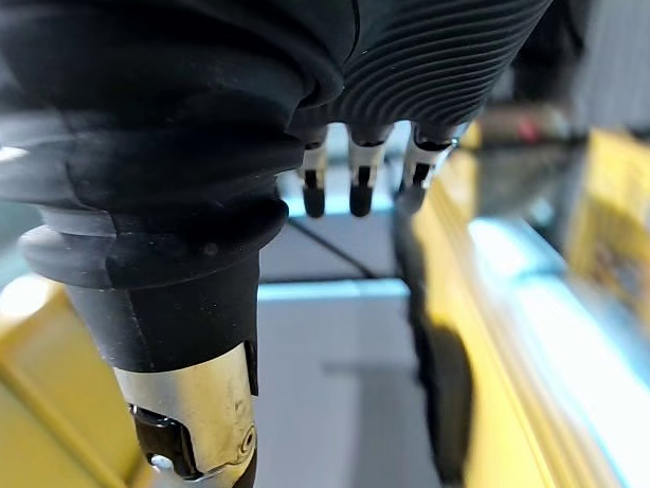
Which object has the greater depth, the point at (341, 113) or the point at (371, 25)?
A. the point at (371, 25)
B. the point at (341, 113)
B

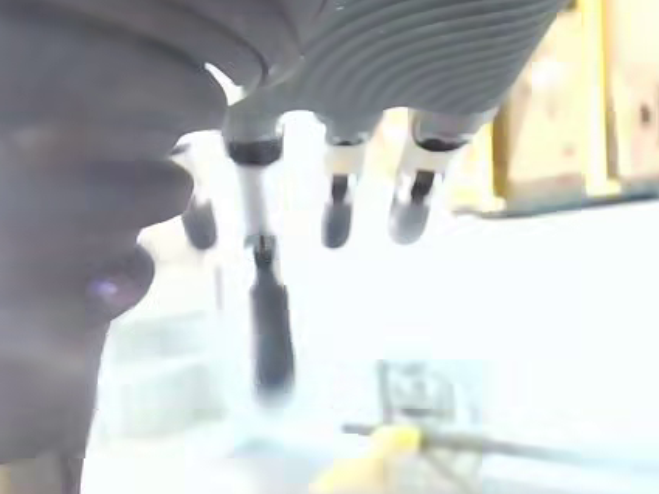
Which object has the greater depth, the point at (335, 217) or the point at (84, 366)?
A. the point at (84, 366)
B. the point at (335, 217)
B

